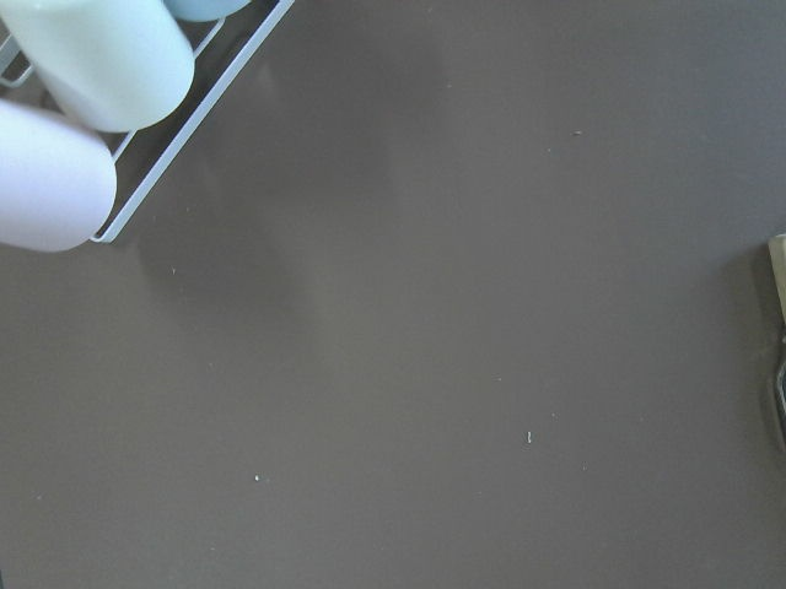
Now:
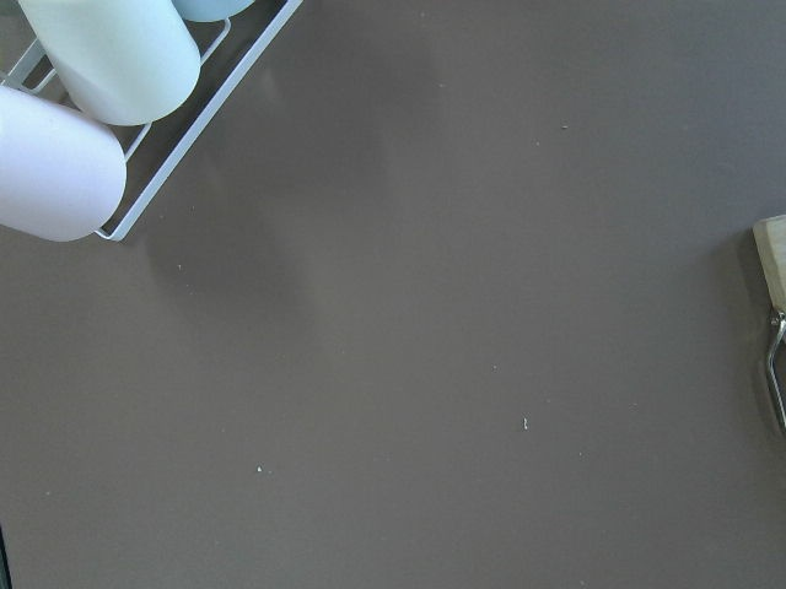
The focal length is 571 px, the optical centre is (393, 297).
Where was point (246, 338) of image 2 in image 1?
[242, 346]
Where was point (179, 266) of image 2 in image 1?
[173, 271]
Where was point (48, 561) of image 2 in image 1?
[42, 567]
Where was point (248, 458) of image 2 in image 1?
[244, 468]
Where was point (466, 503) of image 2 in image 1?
[464, 517]
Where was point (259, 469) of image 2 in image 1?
[257, 478]
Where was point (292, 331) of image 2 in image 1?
[290, 341]
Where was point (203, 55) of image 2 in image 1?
[197, 47]
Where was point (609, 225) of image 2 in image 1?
[621, 236]
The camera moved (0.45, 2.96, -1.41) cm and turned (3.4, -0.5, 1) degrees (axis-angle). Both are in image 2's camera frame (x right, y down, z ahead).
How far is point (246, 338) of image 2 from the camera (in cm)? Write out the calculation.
Same point in image 1: (242, 346)
Lens distortion: small
Without the rotation = (242, 346) rotated by (-3.4, 0.5, -1) degrees = (247, 383)
Parallax in y = 383 − 338 = 45 px
Pixels from centre = 383 − 297 = 86 px
Depth = (focal length × move down − pixels from centre × move ahead) ÷ parallax = (571 × 2.96 − 86 × (-1.41)) ÷ 45 = (1690.16 − (-121.26)) ÷ 45 = 1811.42 ÷ 45 = 40.3 cm
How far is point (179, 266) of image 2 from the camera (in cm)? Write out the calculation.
Same point in image 1: (173, 271)
Lens distortion: small
Without the rotation = (173, 271) rotated by (-3.4, 0.5, -1) degrees = (179, 309)
Parallax in y = 309 − 266 = 43 px
Pixels from centre = 309 − 297 = 12 px
Depth = (focal length × move down − pixels from centre × move ahead) ÷ parallax = (571 × 2.96 − 12 × (-1.41)) ÷ 43 = (1690.16 − (-16.92)) ÷ 43 = 1707.08 ÷ 43 = 39.7 cm
